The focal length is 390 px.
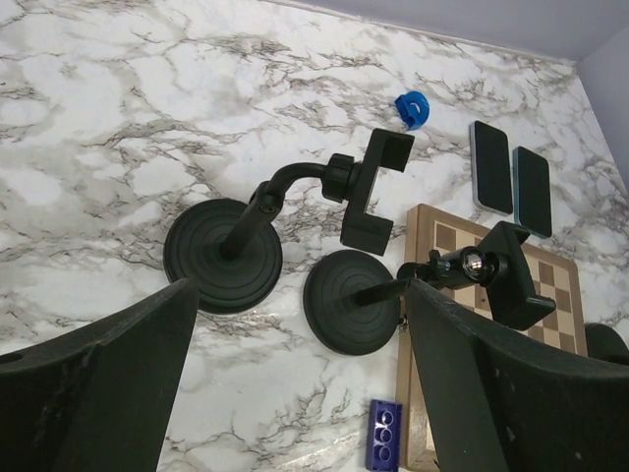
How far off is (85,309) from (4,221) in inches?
3.76

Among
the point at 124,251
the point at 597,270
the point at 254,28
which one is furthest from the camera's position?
the point at 597,270

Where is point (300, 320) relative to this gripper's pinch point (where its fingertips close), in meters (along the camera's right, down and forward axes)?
(-0.011, 0.061, 0.238)

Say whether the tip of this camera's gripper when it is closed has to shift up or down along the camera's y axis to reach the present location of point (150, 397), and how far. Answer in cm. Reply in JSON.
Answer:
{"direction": "down", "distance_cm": 2.6}

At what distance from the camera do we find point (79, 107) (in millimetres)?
359

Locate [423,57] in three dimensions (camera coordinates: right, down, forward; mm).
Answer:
(166, -287, 598)

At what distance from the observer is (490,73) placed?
66.4 cm

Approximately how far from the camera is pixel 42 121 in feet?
1.123

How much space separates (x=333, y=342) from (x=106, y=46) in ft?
1.240

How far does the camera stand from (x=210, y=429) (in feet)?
1.066

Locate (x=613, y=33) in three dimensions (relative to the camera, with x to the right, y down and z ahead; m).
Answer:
(0.590, -0.411, 0.759)

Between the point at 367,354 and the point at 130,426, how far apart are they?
324mm

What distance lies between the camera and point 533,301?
0.238m

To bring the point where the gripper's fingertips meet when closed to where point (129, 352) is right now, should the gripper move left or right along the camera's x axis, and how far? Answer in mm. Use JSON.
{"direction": "left", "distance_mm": 41}

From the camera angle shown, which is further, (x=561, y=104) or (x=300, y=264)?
(x=561, y=104)

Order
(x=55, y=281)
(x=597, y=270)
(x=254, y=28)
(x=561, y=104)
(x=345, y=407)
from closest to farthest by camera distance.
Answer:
1. (x=55, y=281)
2. (x=345, y=407)
3. (x=254, y=28)
4. (x=597, y=270)
5. (x=561, y=104)

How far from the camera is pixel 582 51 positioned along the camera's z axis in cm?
79.0

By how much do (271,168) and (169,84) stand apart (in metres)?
0.139

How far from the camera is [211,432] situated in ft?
1.065

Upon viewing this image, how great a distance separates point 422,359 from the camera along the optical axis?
0.414 feet

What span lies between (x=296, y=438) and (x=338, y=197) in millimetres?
250

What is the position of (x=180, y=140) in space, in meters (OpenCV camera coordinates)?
(-0.140, -0.103, 0.391)

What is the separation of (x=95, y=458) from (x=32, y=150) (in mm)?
343

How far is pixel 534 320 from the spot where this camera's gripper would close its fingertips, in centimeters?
18.0

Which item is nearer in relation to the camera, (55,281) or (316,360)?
(55,281)

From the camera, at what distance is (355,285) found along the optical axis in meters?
0.403

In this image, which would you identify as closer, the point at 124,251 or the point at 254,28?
the point at 124,251
